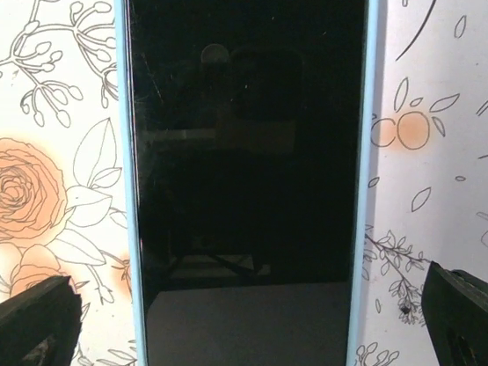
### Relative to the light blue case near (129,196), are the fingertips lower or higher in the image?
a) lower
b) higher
a)

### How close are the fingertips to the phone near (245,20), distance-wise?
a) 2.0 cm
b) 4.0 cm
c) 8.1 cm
c)

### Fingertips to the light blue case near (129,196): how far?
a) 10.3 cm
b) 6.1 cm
b)

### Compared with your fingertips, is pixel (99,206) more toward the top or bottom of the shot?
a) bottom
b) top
b)

